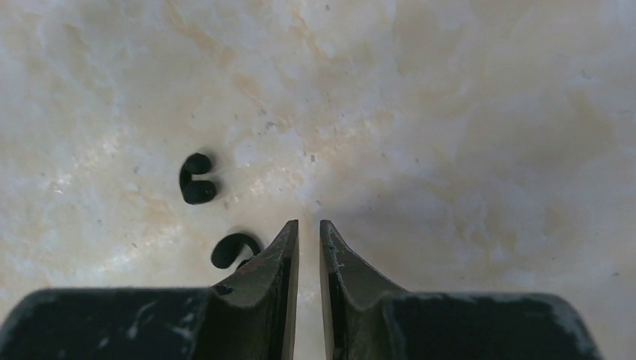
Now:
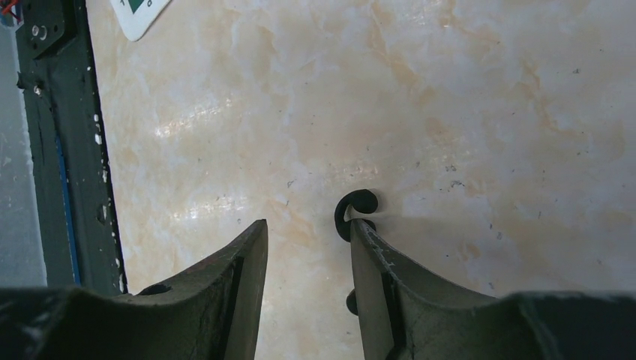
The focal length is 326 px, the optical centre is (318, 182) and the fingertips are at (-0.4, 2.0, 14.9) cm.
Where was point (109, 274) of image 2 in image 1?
out of view
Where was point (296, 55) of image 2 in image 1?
[107, 46]
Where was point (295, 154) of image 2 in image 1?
[133, 140]
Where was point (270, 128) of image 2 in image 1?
[103, 122]
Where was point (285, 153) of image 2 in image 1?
[124, 142]
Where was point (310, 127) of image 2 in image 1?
[139, 111]
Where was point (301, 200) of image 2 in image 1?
[150, 182]
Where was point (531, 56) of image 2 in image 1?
[293, 3]
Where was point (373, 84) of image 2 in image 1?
[181, 56]
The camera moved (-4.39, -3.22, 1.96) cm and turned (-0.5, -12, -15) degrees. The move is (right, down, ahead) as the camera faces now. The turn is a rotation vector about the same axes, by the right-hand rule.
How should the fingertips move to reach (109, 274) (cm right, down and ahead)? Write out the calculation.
Match in image 1: out of view, so can't triangulate
Depth ~ 27.8 cm
Right of the camera ~ -18.1 cm
Down from the camera ~ 8.0 cm
From the fingertips = (right, down, depth) - fingertips = (-18.1, 8.0, 27.8) - (-0.4, 2.0, 14.9) = (-17.7, 6.0, 12.9) cm
Between the fingers? no
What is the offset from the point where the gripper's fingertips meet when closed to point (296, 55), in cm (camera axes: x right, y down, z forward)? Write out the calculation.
Match in image 1: (107, 46)
Lens distortion: small
Without the rotation = (107, 46) rotated by (0.5, 12, 15) degrees = (229, 18)
Disparity in x = 229 - 296 = -67 px
Pixels from centre = 229 - 318 = -89 px
Depth = (focal length * move right - pixels from centre * move ahead) / disparity = (326 * (-4.39) - (-89) * 1.96) / (-67) = (-1431.14 - (-174.44)) / (-67) = -1256.7 / (-67) = 18.8 cm
Right of the camera = (x - centre x) * depth / focal length = (296 - 318) * 18.8 / 326 = -1.3 cm
Down from the camera = (y - centre y) * depth / focal length = (55 - 182) * 18.8 / 326 = -7.3 cm
From the fingertips = (right, down, depth) - fingertips = (-1.3, -7.3, 18.8) - (-0.4, 2.0, 14.9) = (-0.9, -9.3, 3.9) cm
Between the fingers? no
